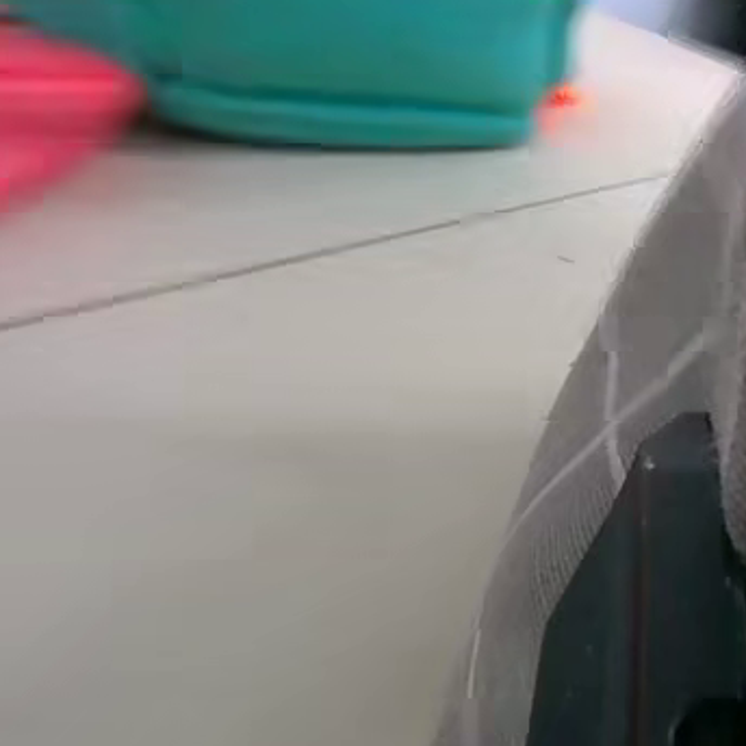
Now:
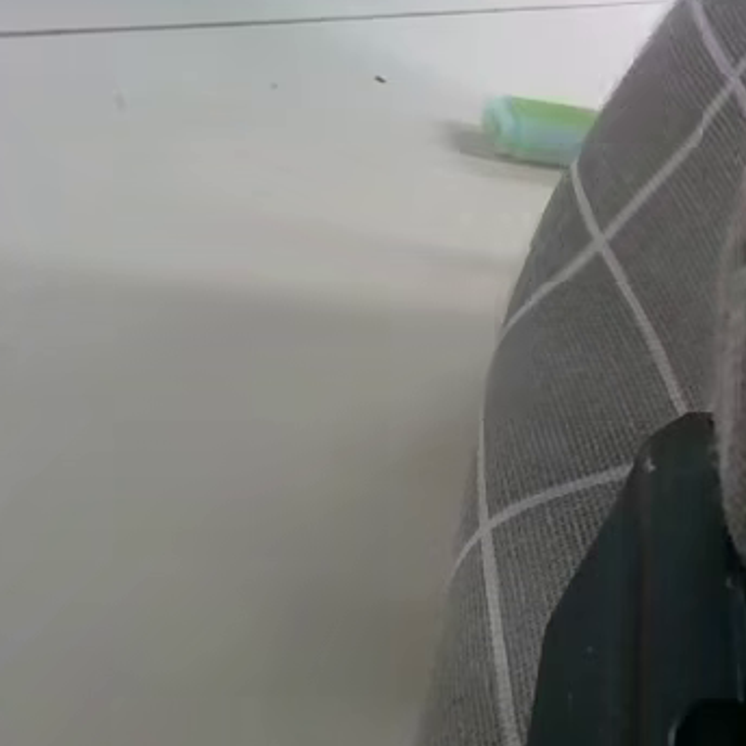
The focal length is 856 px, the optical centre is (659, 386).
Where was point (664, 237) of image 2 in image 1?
out of view
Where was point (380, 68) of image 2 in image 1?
[543, 245]
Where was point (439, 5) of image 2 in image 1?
[597, 182]
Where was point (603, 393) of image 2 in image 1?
out of view
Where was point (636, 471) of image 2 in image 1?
on the gripper
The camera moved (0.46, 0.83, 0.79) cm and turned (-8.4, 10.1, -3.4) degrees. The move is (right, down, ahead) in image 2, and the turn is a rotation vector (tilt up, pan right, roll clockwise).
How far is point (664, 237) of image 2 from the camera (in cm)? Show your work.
Same point in image 1: out of view, so can't triangulate
Estimated depth ≈ 12.3 cm
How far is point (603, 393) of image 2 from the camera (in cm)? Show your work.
Same point in image 1: out of view, so can't triangulate
Estimated depth ≈ 11.6 cm
